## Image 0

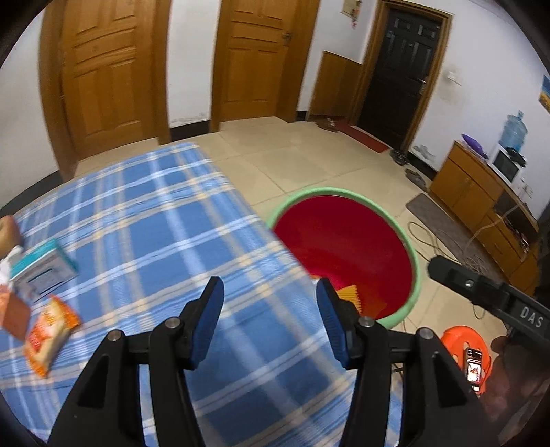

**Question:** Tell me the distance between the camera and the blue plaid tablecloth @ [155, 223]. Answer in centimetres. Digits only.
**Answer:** 22.6

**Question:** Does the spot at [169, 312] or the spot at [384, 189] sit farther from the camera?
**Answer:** spot at [384, 189]

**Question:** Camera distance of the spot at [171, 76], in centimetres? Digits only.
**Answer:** 109.0

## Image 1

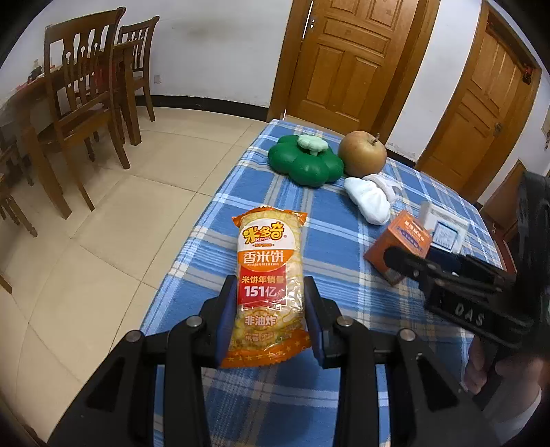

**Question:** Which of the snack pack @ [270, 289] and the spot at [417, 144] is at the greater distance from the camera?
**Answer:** spot at [417, 144]

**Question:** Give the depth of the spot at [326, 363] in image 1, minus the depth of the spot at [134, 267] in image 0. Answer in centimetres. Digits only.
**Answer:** -11.8

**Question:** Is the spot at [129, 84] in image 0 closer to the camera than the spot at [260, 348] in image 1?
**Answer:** nope

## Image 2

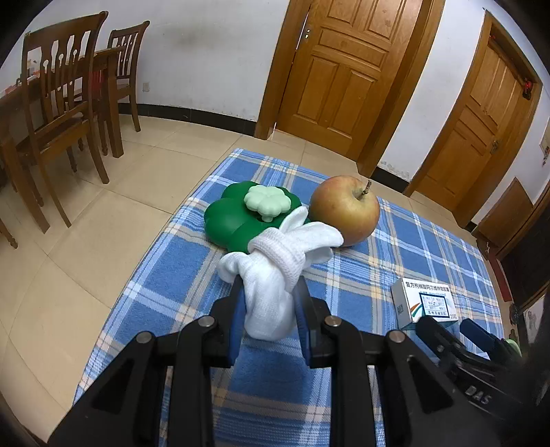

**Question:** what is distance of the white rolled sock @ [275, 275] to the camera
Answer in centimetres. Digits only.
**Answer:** 10.9

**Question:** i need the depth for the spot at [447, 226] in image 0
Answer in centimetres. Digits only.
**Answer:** 127.0

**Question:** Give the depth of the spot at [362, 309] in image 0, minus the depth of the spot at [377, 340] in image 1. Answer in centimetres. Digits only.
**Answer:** 32.1

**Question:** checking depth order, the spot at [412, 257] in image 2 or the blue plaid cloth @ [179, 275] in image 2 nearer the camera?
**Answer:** blue plaid cloth @ [179, 275] in image 2

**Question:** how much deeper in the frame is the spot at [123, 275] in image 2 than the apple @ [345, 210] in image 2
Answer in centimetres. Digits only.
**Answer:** 48.1

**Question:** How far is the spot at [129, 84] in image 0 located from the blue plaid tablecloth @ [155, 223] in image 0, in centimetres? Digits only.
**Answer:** 168.4

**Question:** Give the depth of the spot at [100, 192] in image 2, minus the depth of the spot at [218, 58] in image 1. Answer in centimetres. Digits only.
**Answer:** -34.8

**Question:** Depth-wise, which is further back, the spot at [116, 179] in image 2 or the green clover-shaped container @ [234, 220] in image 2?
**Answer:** spot at [116, 179] in image 2

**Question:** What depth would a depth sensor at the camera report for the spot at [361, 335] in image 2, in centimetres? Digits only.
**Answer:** 6.7

